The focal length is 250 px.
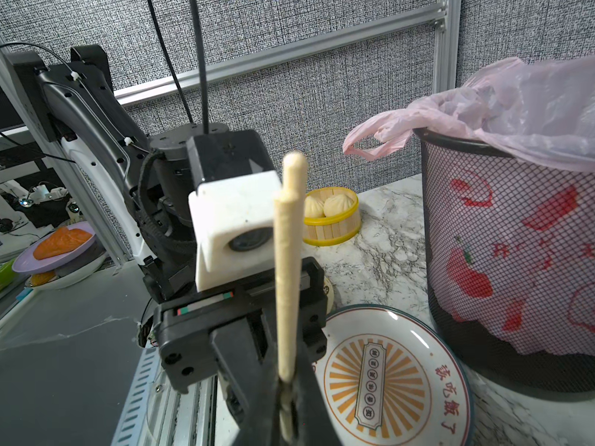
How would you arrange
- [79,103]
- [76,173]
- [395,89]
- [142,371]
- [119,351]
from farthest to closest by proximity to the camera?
[395,89], [76,173], [119,351], [142,371], [79,103]

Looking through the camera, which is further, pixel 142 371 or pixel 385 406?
pixel 142 371

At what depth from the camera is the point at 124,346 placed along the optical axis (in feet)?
1.517

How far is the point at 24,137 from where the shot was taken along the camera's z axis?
0.627 m

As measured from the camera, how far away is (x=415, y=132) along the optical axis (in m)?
0.247

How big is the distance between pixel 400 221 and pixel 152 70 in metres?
0.682

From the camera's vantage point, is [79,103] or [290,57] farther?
[290,57]

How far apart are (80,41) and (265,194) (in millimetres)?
729

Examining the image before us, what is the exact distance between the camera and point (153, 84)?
1.883ft

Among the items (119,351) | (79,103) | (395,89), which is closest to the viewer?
(79,103)

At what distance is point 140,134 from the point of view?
25.9 cm

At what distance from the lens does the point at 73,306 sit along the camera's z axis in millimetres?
597

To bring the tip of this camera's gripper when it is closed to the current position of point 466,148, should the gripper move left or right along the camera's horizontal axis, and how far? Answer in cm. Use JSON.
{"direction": "right", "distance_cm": 13.3}

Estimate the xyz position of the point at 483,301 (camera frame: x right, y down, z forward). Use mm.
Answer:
(190, 75, 265)

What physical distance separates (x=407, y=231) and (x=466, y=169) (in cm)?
37.4

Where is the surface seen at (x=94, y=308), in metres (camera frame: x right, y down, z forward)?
(-0.483, 0.188, 0.576)

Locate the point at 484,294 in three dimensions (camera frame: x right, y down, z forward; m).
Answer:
(0.187, 0.066, 0.259)

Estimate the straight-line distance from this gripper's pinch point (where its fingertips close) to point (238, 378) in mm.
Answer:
38

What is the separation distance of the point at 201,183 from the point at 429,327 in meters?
0.366

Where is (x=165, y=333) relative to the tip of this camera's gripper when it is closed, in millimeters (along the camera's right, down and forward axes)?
(-64, 4, 29)

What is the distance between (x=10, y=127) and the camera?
24.75 inches

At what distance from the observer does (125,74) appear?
563 millimetres

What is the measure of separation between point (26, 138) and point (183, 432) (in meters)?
0.799

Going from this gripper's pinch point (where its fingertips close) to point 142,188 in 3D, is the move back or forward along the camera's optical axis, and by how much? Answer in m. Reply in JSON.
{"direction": "forward", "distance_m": 0.127}

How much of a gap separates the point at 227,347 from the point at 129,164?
209 millimetres

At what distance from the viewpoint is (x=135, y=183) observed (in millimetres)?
234

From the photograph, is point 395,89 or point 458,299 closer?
point 458,299
